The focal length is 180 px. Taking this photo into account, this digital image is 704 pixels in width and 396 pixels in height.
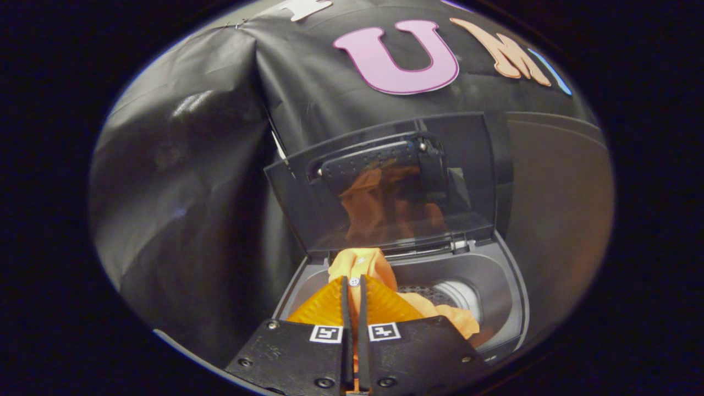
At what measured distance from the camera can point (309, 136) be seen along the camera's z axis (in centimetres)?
42.9

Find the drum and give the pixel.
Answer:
(456, 293)

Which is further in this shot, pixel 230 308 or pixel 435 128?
pixel 230 308

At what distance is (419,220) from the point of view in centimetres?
26.4

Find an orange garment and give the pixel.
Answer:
(363, 261)

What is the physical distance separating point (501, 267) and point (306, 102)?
594 mm

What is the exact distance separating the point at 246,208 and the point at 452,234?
42.9 centimetres

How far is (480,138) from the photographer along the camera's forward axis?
18.6 centimetres

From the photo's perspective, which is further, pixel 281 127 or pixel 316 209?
pixel 281 127

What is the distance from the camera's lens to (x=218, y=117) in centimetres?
27.1

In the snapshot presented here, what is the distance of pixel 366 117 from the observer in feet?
1.37

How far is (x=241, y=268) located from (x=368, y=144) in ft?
1.29

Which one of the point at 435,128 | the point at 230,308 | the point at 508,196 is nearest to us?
the point at 435,128

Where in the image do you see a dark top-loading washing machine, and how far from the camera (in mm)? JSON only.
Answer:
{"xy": [495, 275], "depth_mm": 190}

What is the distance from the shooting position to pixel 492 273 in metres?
0.20

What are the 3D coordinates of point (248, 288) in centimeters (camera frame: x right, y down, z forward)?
(-25.8, 22.7, 32.8)

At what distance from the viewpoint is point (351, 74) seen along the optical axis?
35.8 cm

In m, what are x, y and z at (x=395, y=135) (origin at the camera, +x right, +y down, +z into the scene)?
(0.049, -0.103, 0.213)

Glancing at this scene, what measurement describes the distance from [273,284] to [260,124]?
48.5 centimetres

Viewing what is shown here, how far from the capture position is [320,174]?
0.26 meters
